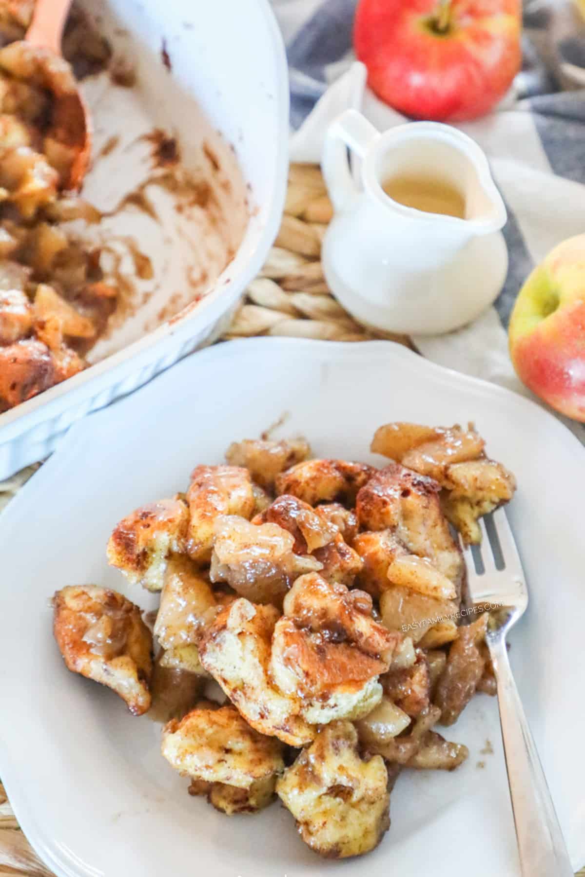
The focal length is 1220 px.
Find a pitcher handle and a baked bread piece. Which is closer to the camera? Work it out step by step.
Pitcher handle: pixel (338, 154), depth ≈ 47.2 cm
Baked bread piece: pixel (338, 793), depth ≈ 36.8 cm
Depths: 36.8 < 47.2
Answer: baked bread piece
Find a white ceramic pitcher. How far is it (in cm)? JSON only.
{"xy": [410, 239], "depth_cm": 45.0}
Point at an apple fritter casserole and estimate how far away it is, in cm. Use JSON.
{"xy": [302, 622], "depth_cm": 37.1}
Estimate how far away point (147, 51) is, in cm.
53.0
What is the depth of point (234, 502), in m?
0.400
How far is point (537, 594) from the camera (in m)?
0.414
